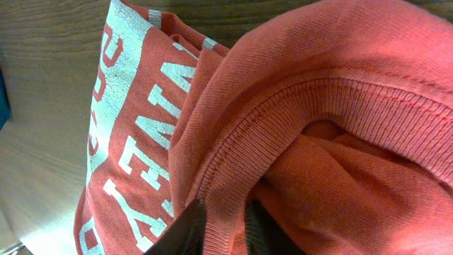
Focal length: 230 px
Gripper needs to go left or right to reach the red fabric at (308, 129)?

right

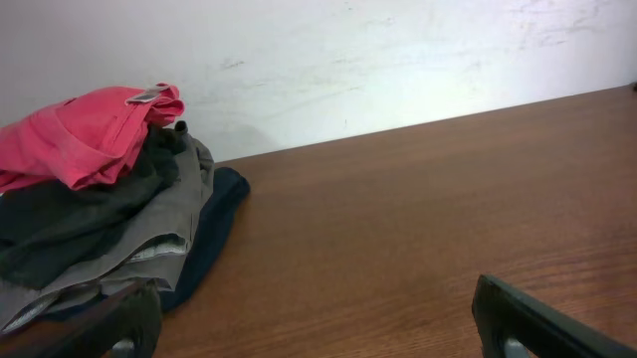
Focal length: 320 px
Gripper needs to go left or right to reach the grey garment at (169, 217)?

left

